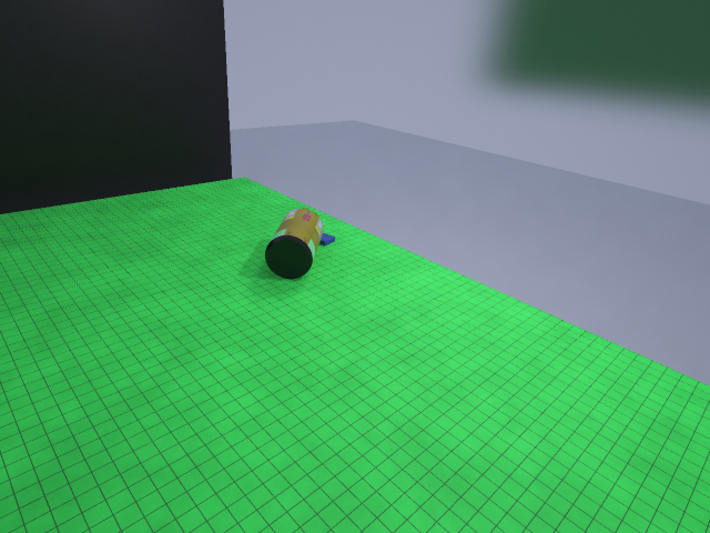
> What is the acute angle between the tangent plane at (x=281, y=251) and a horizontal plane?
90 deg
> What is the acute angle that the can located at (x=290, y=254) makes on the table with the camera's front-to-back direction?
2 deg
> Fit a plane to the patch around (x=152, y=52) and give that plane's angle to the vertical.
0 deg
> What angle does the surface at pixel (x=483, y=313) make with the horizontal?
0 deg
